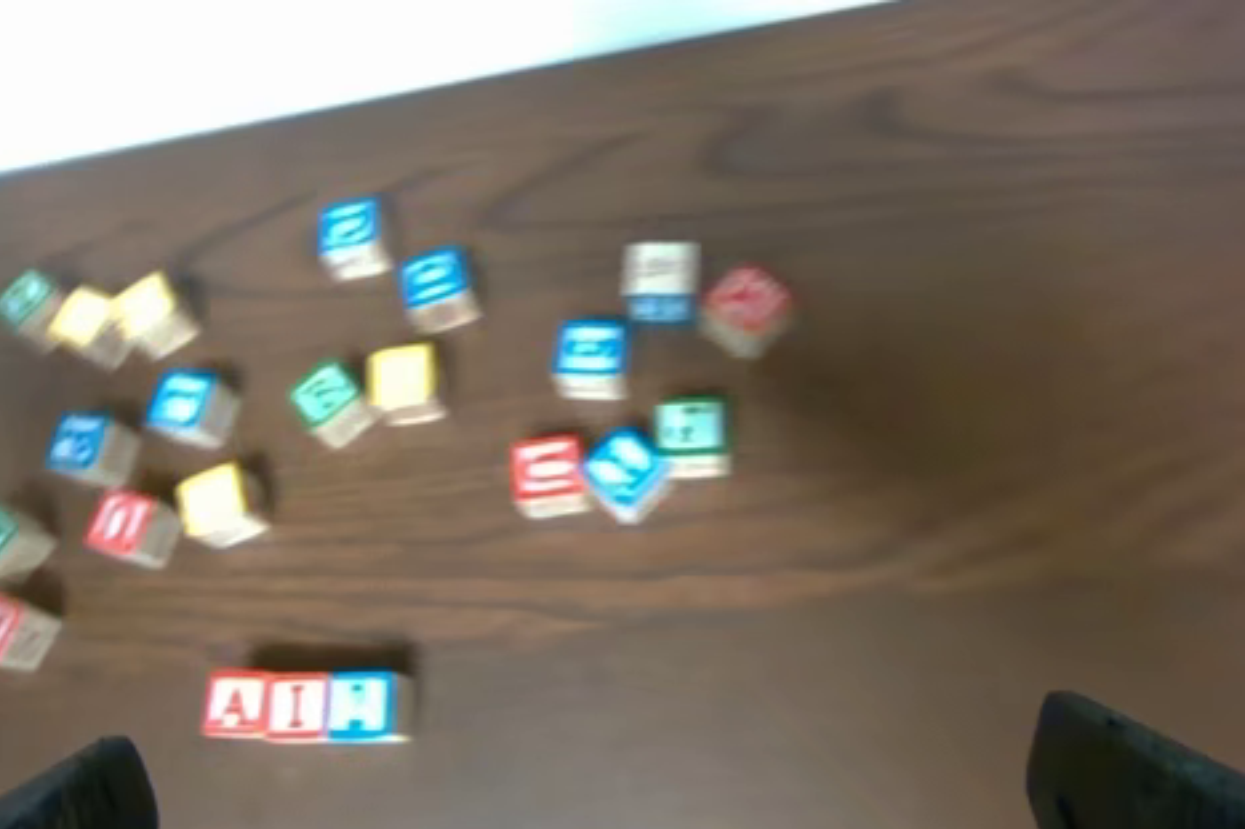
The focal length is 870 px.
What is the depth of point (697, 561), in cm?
42.1
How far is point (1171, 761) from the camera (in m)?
0.07
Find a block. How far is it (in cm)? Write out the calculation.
Pixel: (441, 297)
Edges: (427, 255), (448, 329)
Apparent size = √((448 − 427)² + (329 − 255)²) = 77 px
Real size ≈ 4.1 cm
Depth = focal length × real size ÷ apparent size = 870 × 4.1 ÷ 77 = 46.3 cm
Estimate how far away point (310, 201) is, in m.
0.53
